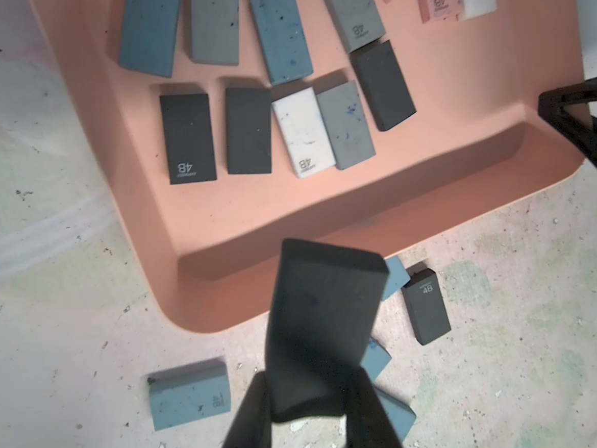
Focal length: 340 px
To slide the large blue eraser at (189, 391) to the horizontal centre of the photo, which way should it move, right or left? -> right
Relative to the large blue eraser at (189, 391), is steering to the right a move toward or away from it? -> away from
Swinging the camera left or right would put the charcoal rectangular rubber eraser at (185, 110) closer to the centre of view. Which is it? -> left
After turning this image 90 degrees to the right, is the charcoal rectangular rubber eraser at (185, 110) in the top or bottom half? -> top
